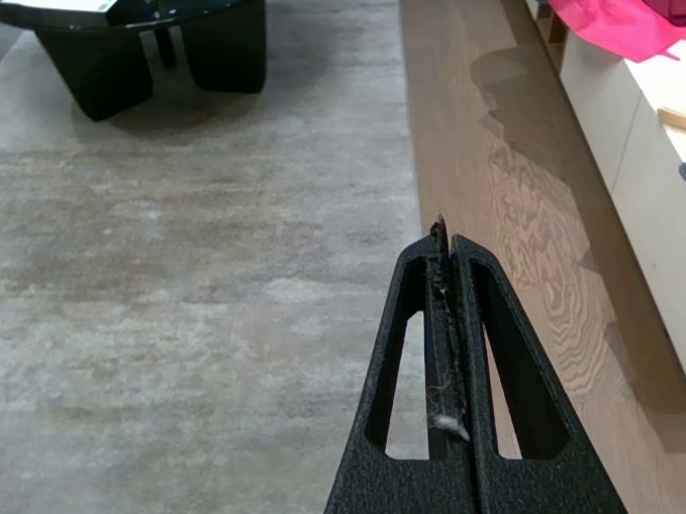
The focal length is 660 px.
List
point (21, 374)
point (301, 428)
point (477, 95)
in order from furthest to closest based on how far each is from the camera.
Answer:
point (477, 95) → point (21, 374) → point (301, 428)

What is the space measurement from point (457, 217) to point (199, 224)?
2.165 feet

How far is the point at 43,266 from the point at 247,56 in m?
0.880

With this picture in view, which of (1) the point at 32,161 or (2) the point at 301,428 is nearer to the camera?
(2) the point at 301,428

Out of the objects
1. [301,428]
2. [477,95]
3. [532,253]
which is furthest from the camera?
[477,95]

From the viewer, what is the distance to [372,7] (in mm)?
2537

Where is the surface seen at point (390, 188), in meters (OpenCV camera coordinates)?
(0.130, -0.182, 1.767)

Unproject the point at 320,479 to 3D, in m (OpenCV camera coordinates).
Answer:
(-0.039, 0.398, 1.151)

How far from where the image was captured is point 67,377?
1.388m

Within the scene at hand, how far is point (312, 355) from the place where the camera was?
138.7 cm

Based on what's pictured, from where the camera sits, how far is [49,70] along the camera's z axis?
2.291m

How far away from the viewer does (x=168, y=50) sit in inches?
89.29

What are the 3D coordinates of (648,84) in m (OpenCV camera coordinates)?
(0.639, -0.361, 1.339)

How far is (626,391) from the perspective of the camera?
4.176 feet

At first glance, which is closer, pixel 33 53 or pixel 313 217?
pixel 313 217

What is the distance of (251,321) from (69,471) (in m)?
0.463

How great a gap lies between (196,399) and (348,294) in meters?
0.409

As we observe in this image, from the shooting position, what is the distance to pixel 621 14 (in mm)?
1524

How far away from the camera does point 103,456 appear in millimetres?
1249

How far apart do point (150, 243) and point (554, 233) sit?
1.011 metres

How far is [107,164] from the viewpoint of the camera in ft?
6.261

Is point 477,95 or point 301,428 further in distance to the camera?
point 477,95

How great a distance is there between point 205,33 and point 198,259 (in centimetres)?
78.7
